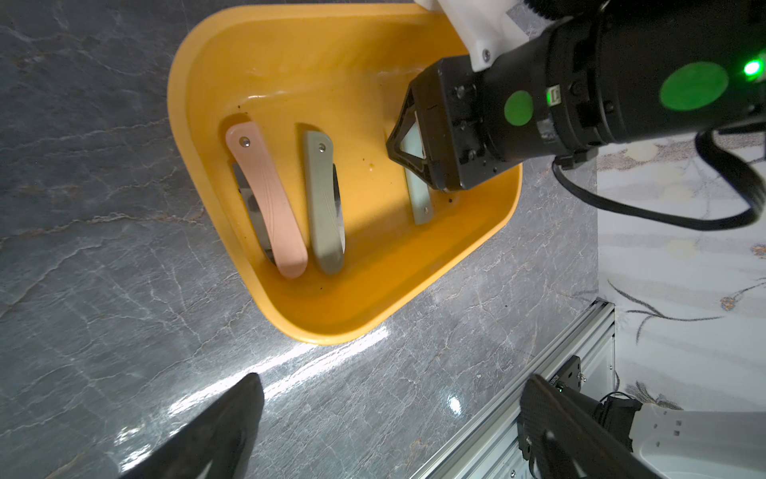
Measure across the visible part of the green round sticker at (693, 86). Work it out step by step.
True size ≈ 1.4 cm
Edge pixels: (685, 65), (701, 107)
Size in the image = √((701 − 685)² + (107 − 65)²) = 45 px
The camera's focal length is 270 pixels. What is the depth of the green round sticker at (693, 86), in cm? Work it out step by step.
Depth = focal length × true size ÷ size in the image = 270 × 1.4 ÷ 45 = 8.4 cm
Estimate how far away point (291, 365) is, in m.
0.205
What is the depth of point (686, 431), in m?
0.274
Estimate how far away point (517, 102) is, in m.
0.133
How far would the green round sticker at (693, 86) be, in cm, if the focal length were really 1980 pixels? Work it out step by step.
Depth = focal length × true size ÷ size in the image = 1980 × 1.4 ÷ 45 = 61.6 cm
